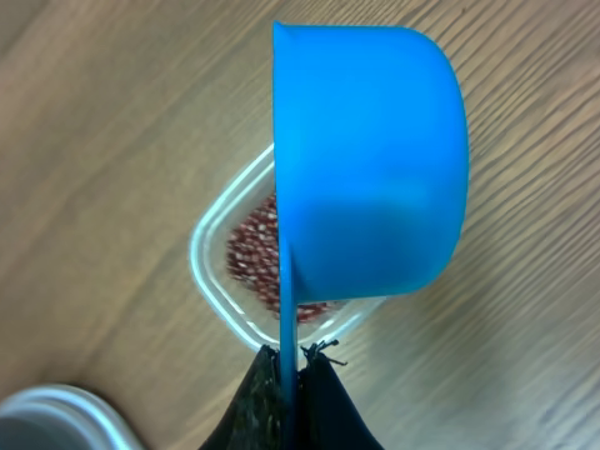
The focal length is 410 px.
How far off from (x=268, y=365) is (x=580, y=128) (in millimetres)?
313

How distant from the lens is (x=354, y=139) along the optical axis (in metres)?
0.08

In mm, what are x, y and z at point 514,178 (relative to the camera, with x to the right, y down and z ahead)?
(159, -35, 297)

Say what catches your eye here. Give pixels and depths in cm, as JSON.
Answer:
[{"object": "small blue scoop", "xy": [369, 163], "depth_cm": 8.4}]

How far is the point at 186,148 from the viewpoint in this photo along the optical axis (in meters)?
0.34

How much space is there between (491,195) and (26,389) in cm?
42.6

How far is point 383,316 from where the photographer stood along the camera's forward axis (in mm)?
310

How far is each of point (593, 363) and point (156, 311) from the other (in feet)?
1.10

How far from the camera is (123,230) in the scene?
35.0cm

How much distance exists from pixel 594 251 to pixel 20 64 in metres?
0.51

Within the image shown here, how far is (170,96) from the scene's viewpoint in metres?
0.35

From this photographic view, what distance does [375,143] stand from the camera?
85 millimetres

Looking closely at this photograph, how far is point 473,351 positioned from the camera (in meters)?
0.30

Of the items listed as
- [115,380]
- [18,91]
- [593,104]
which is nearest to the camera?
[593,104]

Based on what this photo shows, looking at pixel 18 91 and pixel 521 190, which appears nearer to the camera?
pixel 521 190

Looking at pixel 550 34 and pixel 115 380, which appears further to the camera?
pixel 115 380

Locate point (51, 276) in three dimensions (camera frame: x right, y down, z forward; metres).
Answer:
(-0.221, 0.046, 0.360)

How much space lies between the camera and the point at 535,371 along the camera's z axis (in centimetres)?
29.0
